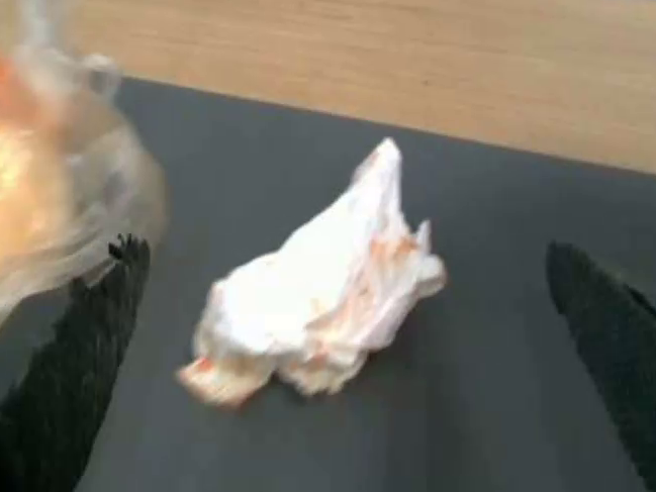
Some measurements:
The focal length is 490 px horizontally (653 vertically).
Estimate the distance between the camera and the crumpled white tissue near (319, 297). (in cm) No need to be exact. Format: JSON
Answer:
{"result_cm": 16}
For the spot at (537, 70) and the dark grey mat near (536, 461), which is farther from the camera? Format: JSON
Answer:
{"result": "spot at (537, 70)"}
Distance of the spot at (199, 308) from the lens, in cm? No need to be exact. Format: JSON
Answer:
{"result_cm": 18}
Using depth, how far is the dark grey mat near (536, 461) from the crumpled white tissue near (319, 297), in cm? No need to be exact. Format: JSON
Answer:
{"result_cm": 8}
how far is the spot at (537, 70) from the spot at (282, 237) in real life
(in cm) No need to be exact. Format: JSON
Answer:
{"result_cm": 23}
